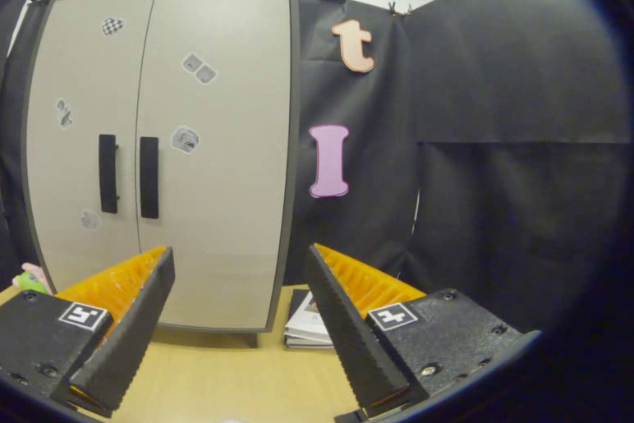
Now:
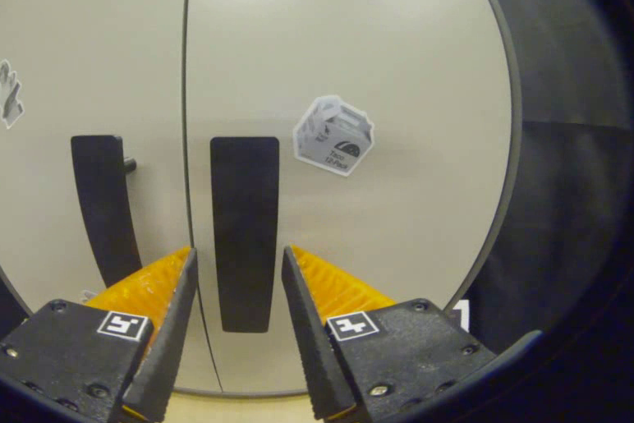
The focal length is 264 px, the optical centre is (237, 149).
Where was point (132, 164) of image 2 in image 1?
[117, 146]
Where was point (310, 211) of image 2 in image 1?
[176, 165]
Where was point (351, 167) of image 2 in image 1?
[191, 151]
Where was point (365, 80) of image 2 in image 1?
[197, 117]
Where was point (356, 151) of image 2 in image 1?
[192, 145]
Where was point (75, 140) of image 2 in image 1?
[100, 136]
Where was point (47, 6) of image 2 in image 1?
[81, 75]
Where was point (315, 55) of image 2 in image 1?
[180, 109]
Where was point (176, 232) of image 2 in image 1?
[129, 172]
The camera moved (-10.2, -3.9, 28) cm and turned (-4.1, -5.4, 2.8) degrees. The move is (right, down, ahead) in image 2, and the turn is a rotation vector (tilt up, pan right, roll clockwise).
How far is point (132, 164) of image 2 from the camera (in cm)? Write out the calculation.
Match in image 1: (117, 146)
Lens distortion: too large to triangulate
Depth ≈ 15.1 cm
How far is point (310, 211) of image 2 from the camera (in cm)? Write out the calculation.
Match in image 1: (176, 165)
Lens distortion: too large to triangulate
Depth ≈ 15.2 cm
